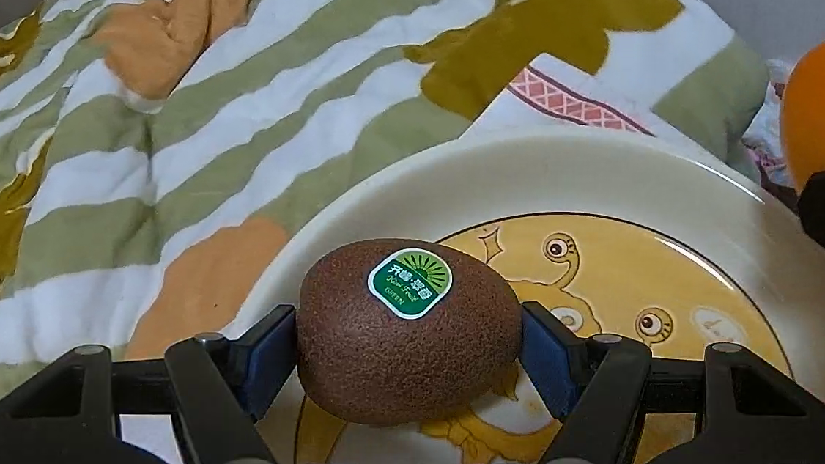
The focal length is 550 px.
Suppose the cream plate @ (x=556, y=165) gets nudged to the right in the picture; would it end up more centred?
No.
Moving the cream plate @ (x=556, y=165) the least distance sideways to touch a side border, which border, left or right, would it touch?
Right.
